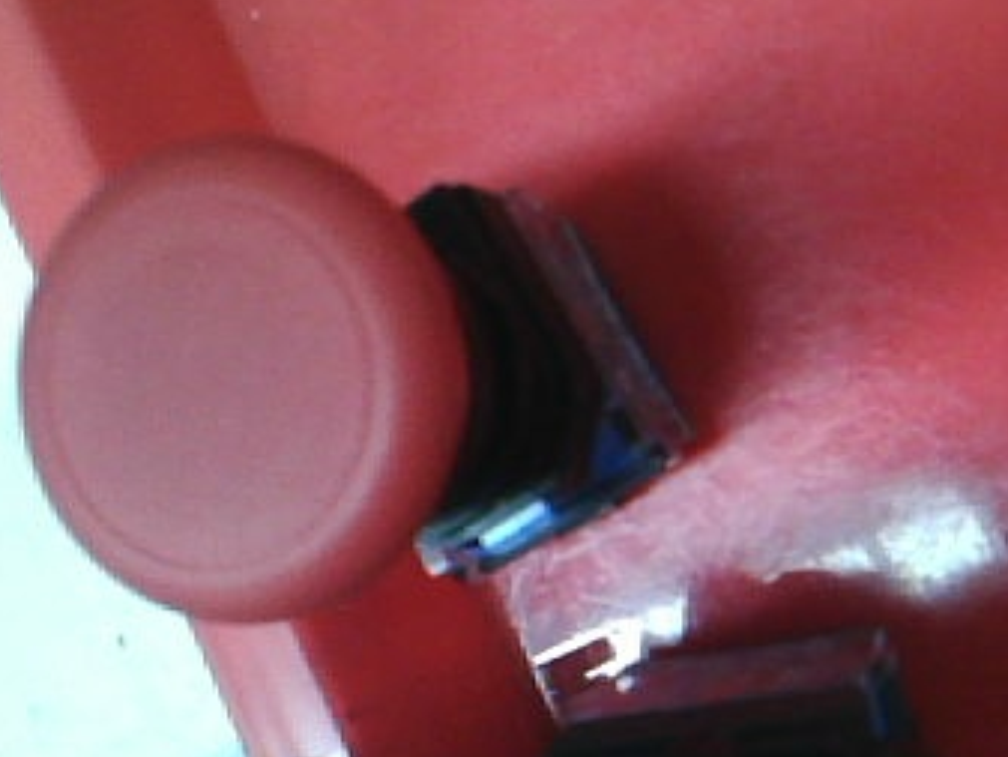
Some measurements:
Question: Width across the red button at [246, 366], please.
Answer: 0.037 m

